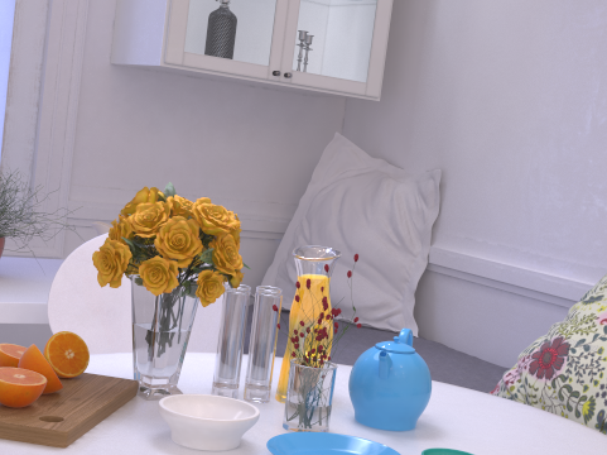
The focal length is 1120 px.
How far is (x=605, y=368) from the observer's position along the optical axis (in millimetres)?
2458

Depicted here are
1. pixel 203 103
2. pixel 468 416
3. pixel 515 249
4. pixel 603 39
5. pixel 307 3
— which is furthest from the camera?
pixel 203 103

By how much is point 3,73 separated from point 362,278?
134 centimetres

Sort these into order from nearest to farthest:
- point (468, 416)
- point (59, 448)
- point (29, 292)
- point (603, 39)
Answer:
1. point (59, 448)
2. point (468, 416)
3. point (29, 292)
4. point (603, 39)

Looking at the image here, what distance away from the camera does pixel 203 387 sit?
1.96m

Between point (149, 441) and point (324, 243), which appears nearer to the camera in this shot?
point (149, 441)

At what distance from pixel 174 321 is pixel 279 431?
0.26m

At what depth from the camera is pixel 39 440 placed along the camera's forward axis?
4.98 ft

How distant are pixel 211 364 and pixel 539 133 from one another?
1590 mm

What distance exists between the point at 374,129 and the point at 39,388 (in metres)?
2.63

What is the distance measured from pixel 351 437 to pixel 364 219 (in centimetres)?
220

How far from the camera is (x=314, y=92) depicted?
388 cm

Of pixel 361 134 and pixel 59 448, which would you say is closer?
pixel 59 448

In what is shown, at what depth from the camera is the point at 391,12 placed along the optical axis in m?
4.03

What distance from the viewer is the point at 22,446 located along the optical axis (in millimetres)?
1503

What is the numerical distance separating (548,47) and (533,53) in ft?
0.21

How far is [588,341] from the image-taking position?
2534 mm

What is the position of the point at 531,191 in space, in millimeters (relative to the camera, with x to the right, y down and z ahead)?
(693, -109, 3367)

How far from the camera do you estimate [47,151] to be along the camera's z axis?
12.0 ft

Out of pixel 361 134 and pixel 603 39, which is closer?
pixel 603 39

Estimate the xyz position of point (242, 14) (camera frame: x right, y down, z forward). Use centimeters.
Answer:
(-19, -66, 352)

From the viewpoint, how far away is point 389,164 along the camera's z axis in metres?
3.95

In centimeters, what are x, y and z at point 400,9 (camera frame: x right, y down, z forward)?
(35, -77, 399)
